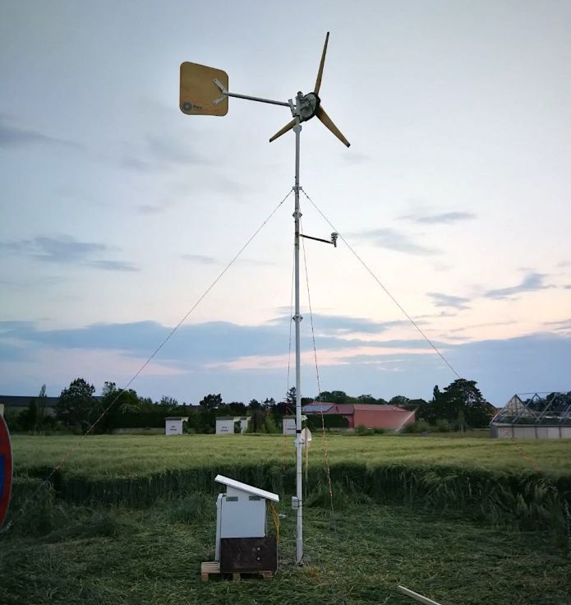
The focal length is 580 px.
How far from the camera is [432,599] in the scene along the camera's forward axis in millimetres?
7152

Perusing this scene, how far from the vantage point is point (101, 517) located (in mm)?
10617

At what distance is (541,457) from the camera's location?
43.9 feet

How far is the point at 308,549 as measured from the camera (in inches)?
363

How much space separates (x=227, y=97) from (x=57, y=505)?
28.2 feet

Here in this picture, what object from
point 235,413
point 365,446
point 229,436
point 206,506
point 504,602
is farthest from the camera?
point 235,413

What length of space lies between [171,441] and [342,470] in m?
11.5

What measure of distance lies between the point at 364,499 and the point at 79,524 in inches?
237

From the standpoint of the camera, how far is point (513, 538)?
9.98m

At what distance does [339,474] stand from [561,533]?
17.3ft

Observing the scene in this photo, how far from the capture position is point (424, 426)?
30141 millimetres

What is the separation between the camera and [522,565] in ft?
27.7

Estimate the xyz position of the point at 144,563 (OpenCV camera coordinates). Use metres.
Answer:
(-2.06, 3.80, 8.45)

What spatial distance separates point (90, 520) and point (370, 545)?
5138 millimetres

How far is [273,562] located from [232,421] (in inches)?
1087

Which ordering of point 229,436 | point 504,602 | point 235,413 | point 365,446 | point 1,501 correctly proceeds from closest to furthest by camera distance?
point 1,501, point 504,602, point 365,446, point 229,436, point 235,413

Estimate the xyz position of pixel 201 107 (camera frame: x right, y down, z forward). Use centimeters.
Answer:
(-126, -293, 871)

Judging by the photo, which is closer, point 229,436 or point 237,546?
point 237,546

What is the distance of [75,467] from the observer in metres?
13.7

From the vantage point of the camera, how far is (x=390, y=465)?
13305 mm

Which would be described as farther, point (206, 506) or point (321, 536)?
point (206, 506)

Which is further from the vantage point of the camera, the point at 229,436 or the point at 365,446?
the point at 229,436

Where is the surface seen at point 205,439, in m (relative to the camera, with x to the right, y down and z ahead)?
(-3.45, 5.93, 25.16)
